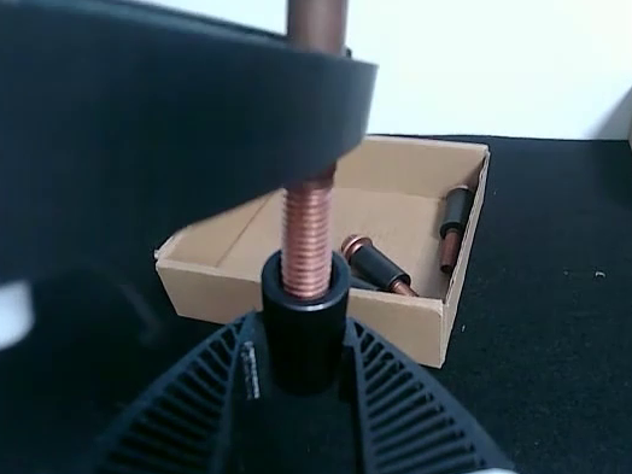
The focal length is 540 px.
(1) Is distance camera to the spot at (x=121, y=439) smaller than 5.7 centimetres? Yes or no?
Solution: No.
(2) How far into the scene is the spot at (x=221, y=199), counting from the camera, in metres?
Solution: 0.068 metres.
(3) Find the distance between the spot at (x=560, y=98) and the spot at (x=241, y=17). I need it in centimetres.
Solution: 25.9 centimetres.
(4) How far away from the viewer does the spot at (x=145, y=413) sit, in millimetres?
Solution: 94 millimetres.
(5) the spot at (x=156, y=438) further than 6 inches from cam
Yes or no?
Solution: No.
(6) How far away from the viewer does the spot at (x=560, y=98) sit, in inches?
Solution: 16.5 inches.
